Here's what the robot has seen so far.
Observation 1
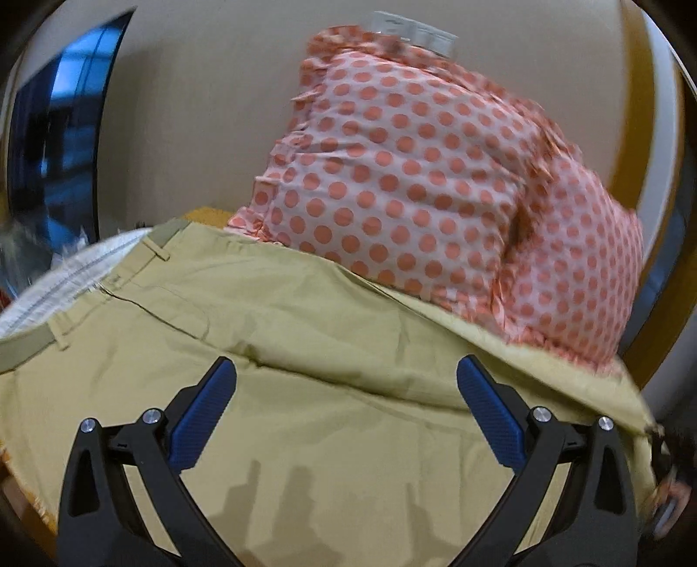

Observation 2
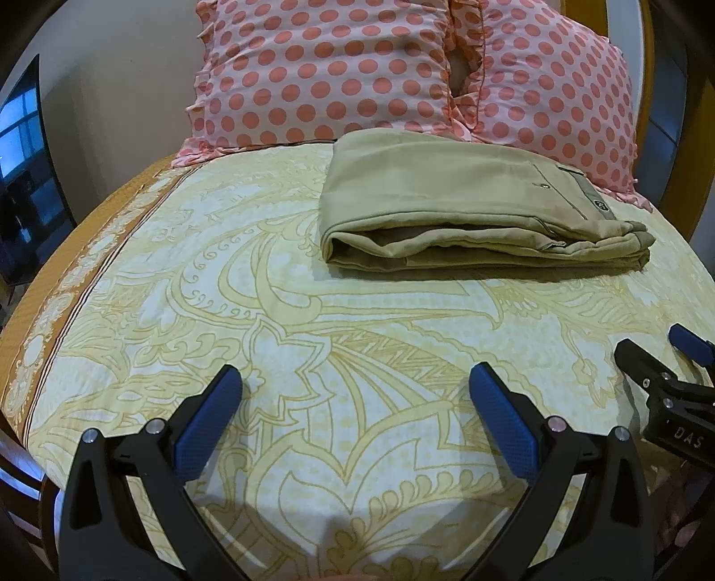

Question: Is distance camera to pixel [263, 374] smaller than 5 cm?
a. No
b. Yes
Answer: a.

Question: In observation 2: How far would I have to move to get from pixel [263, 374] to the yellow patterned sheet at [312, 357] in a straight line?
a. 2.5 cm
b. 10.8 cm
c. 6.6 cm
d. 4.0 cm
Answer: a.

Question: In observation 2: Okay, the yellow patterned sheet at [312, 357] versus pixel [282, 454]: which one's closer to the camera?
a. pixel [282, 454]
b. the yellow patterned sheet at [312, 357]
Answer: a.

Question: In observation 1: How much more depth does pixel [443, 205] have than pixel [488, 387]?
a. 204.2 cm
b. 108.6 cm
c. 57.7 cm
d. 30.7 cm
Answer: d.

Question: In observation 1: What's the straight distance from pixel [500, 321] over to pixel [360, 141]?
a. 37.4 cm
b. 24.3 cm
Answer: a.

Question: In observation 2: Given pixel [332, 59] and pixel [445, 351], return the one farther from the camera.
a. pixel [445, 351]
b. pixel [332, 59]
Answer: b.

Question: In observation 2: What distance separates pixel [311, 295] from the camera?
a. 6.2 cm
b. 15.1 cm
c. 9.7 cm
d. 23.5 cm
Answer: b.

